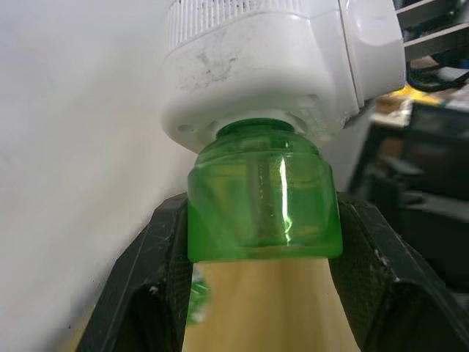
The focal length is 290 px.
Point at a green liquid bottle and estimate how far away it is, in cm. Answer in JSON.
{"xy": [264, 199], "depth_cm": 6.6}
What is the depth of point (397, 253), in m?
0.060
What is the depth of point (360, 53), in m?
0.077
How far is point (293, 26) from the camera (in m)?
0.066
